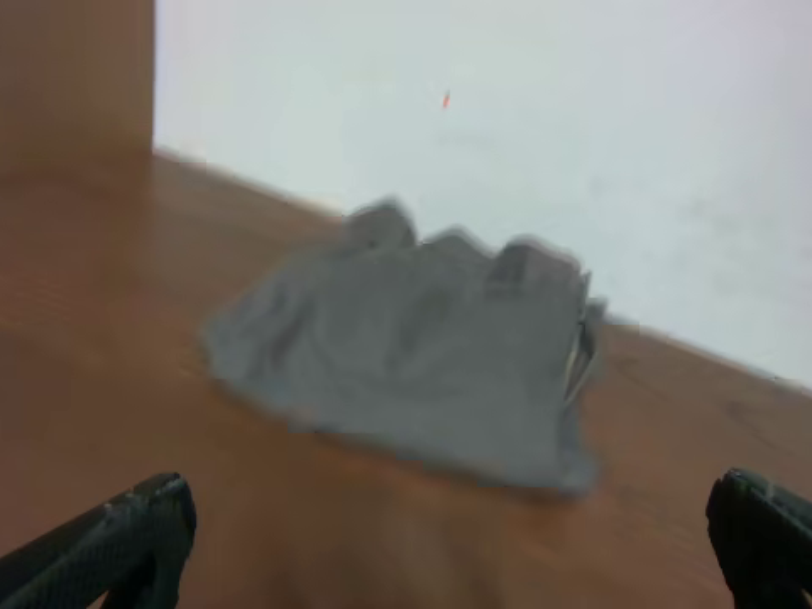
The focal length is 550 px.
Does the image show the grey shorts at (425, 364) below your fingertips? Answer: no
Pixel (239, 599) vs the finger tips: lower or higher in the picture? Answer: lower
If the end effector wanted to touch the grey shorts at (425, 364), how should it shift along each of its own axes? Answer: left 0.8 inches, down 5.0 inches, forward 9.7 inches
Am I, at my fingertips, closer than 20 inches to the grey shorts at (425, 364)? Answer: yes
